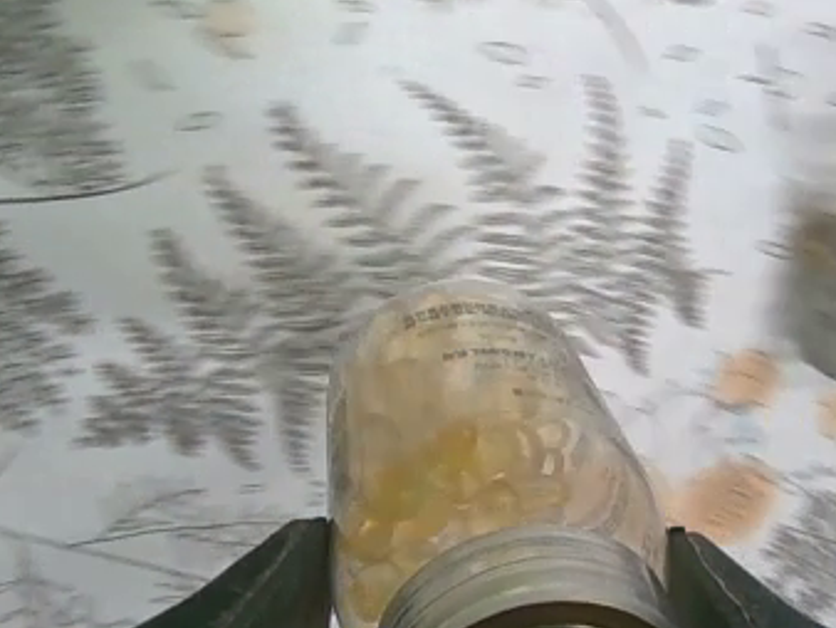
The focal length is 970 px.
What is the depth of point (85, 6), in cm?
18.6
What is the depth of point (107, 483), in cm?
22.9
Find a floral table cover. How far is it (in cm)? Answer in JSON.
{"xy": [107, 112], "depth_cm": 19.5}
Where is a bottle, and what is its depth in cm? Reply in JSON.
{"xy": [503, 611], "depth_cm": 10.9}
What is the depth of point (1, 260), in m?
0.201
